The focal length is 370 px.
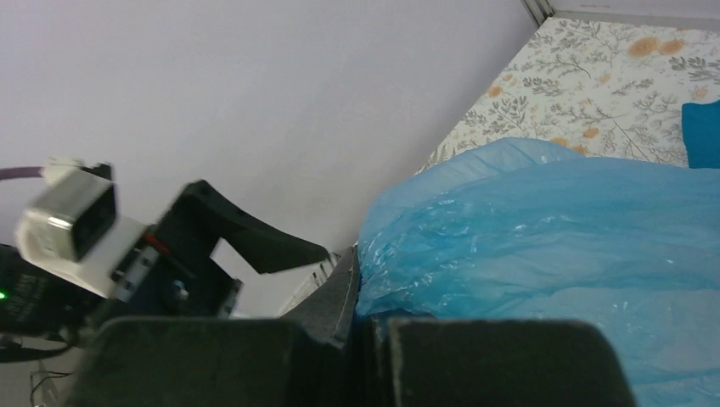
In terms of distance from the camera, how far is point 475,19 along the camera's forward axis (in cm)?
75.3

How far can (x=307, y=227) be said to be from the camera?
86.3 centimetres

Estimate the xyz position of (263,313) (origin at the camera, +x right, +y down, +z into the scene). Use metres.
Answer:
(-0.260, 0.275, 0.952)

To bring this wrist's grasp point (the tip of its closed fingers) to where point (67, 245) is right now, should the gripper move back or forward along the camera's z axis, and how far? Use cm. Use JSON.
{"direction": "forward", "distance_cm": 6.1}

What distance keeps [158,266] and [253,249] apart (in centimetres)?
7.5

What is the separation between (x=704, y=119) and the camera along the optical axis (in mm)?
454

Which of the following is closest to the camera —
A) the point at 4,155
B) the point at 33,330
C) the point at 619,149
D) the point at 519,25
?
the point at 33,330

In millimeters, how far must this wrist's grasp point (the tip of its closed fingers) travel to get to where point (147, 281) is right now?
184

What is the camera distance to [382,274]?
0.112m

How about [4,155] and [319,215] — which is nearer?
[4,155]

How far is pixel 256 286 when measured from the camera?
2.980ft

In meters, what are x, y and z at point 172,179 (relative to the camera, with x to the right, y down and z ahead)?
(-0.369, -0.055, 0.706)

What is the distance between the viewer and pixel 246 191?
76.8 cm

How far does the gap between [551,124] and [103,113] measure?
2.524 feet

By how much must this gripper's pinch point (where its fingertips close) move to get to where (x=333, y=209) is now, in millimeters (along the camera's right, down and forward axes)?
(-70, -15, 710)

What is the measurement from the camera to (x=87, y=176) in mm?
218

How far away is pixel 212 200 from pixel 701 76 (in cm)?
64.3

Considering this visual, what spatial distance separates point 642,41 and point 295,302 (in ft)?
2.870

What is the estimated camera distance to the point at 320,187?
82.2 cm

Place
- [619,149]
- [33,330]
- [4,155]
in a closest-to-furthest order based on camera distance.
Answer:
[33,330]
[619,149]
[4,155]

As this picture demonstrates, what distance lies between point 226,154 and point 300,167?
150 mm

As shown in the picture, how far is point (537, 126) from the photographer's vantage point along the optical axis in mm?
655

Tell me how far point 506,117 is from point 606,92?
17.3cm

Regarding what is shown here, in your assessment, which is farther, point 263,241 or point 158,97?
point 158,97

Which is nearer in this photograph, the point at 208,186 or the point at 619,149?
the point at 208,186

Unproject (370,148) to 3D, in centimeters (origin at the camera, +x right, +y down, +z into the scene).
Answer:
(1.6, -13.1, 81.7)

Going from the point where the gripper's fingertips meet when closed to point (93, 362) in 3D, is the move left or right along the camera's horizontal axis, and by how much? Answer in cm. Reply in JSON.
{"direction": "left", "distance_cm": 2.3}
